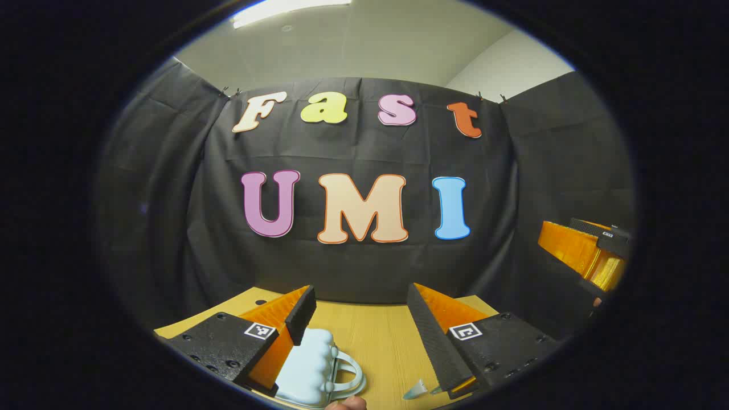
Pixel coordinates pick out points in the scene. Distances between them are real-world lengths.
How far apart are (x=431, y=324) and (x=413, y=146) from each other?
73.5cm

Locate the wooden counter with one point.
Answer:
(381, 342)

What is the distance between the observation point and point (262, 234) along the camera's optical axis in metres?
0.672

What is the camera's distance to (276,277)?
67.5 cm

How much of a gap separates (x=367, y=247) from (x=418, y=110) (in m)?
0.724

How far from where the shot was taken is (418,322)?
0.343 ft

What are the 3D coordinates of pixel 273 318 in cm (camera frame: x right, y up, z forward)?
(-5.6, -7.6, 8.1)

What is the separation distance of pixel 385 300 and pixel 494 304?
566 mm

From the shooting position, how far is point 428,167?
69.5 cm

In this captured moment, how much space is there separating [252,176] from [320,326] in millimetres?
735

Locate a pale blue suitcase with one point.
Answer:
[310, 364]

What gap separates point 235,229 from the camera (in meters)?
0.671

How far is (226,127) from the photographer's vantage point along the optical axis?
66.1cm

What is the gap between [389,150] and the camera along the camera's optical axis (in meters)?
0.693

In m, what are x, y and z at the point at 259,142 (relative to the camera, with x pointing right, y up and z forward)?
(-0.477, 0.346, 0.678)

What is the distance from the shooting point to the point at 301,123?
684 mm
